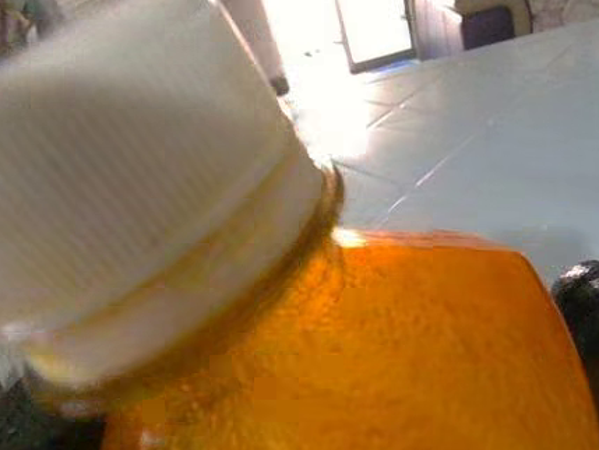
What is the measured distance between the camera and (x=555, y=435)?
6.3 centimetres

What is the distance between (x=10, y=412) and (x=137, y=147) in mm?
35

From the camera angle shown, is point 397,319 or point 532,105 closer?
point 397,319

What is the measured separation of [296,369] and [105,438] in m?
0.024

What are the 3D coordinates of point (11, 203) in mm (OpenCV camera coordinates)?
(-34, -2, 70)

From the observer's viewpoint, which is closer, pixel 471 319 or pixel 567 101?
pixel 471 319

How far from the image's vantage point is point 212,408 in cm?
6.6

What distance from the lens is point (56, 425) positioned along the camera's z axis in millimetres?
66

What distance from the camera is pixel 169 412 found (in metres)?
0.067

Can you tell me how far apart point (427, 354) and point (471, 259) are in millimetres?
15

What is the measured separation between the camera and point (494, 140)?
46.5 centimetres

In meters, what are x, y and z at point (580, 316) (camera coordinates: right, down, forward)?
(0.041, 0.013, 0.079)

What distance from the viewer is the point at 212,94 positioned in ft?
0.252

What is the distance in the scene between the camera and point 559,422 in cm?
6.4

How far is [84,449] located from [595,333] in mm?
68

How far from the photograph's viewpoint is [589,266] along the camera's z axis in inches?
3.40
